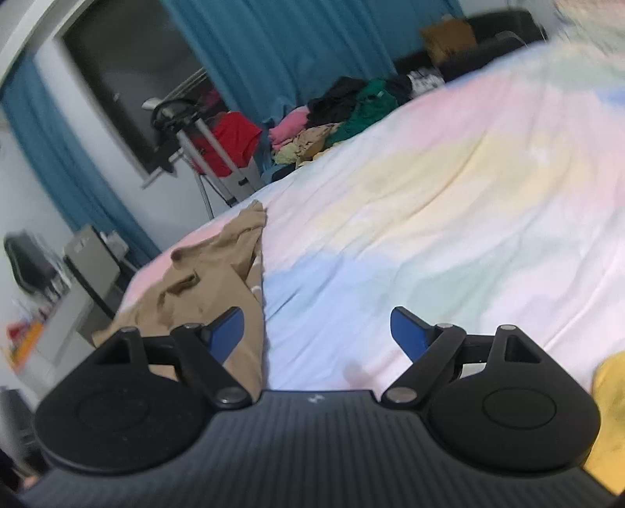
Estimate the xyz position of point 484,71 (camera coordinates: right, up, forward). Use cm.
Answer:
(42.9, 44.2, 55.5)

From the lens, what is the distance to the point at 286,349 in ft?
1.013

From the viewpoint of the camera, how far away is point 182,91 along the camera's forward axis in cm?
151.7

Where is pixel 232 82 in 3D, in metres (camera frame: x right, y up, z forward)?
(-0.467, 0.881, 1.364)

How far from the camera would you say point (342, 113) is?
48.49 inches

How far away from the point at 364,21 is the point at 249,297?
5.324ft

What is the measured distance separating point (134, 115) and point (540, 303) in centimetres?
217.1

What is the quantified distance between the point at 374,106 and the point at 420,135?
72.2cm

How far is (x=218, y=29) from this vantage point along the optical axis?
46.58 inches

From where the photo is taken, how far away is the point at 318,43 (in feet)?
4.398

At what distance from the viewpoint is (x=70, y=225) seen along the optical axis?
157.0 centimetres

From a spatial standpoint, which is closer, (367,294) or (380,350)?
(380,350)

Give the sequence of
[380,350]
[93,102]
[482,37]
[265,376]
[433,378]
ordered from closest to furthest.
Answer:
[433,378] → [380,350] → [265,376] → [482,37] → [93,102]

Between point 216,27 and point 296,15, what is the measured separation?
0.441m

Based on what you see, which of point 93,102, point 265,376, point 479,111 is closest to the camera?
point 265,376

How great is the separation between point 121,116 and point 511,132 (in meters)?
2.123

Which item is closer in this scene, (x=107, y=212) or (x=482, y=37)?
(x=482, y=37)

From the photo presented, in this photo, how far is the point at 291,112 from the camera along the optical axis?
1422mm

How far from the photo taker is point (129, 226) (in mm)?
1721

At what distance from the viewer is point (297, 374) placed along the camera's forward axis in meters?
0.276

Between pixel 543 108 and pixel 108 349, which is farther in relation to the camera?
pixel 543 108

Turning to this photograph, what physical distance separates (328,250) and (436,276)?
167 mm

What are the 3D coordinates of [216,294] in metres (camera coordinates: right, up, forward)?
(-0.162, -0.082, 0.442)
